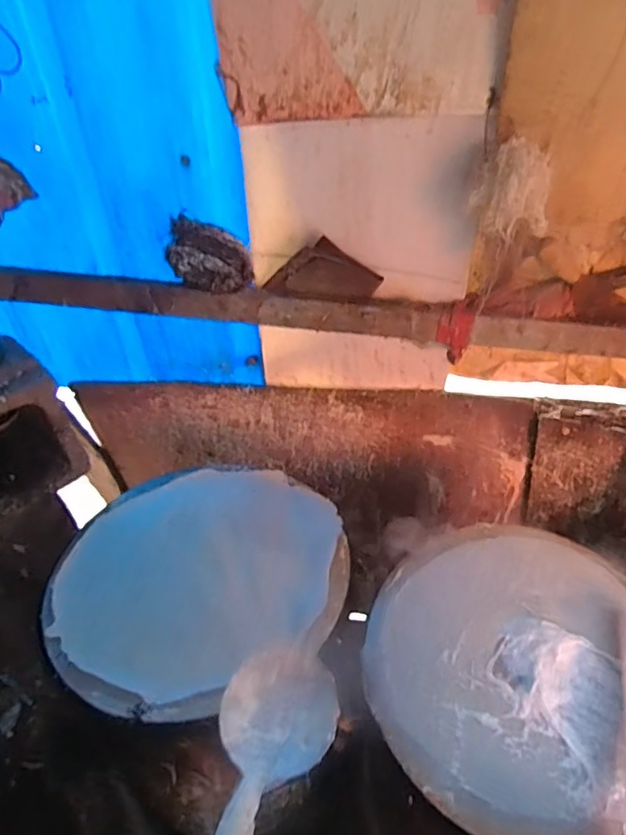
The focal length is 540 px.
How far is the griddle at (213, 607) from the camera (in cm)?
71.9
